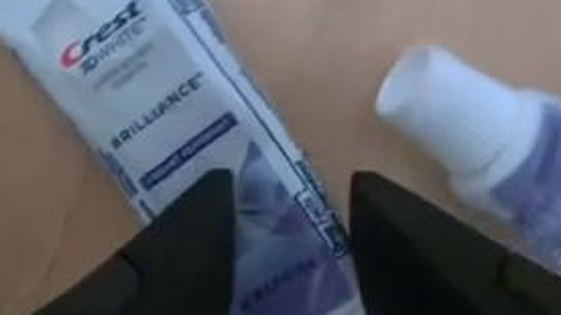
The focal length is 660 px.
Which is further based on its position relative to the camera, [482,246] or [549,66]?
[549,66]

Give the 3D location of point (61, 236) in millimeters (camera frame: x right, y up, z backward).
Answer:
(-38, -14, -112)

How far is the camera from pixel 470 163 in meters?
0.100

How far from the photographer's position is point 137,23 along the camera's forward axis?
10.1cm

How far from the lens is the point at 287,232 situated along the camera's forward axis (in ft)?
0.334

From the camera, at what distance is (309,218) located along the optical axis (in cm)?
10.2

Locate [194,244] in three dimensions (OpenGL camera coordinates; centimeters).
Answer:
(-1.0, -1.0, -7.9)

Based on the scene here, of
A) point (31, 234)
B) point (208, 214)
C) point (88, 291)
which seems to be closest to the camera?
point (88, 291)

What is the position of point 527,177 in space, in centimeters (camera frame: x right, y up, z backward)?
(3.6, -0.3, -10.0)

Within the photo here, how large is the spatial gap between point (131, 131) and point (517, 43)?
71 mm

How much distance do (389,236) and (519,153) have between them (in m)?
0.027

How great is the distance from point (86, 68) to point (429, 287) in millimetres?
60

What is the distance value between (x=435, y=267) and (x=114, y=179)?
5.1cm

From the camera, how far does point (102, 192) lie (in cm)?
11.1

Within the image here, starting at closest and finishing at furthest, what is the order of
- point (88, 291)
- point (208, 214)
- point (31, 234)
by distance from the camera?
point (88, 291), point (208, 214), point (31, 234)

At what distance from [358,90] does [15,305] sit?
0.070 m

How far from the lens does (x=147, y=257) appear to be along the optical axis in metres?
0.076

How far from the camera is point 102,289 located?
0.223 feet

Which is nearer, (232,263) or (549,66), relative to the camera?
(232,263)

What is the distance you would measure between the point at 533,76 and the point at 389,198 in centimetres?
4.5

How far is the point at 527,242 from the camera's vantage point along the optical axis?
111 millimetres

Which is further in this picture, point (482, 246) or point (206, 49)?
point (206, 49)

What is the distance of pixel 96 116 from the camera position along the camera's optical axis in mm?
100
